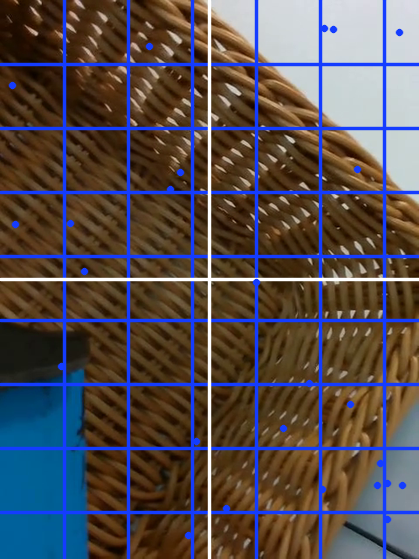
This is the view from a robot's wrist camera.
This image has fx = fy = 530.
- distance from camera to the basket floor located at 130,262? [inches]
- 8.1 inches.
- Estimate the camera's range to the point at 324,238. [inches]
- 7.9 inches.
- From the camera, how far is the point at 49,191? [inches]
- 7.9 inches.
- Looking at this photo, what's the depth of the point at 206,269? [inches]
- 8.5 inches.
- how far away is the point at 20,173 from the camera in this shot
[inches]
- 7.8 inches.
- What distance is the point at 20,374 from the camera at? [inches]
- 3.4 inches.
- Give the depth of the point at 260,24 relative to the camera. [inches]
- 9.9 inches.
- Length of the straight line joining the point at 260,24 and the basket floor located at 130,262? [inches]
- 5.2 inches.
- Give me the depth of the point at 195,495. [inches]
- 7.6 inches.
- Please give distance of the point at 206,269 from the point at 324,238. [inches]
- 1.9 inches.
